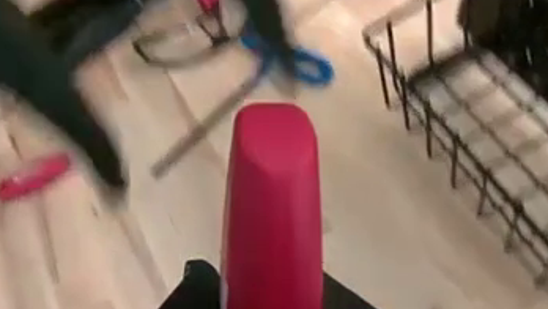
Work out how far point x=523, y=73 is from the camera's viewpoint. about 407 mm
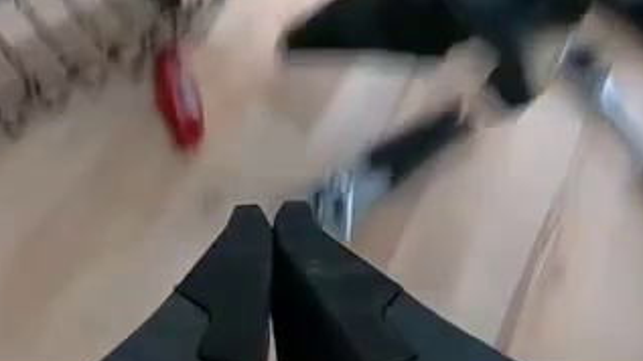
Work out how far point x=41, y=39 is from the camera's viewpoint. about 379 mm
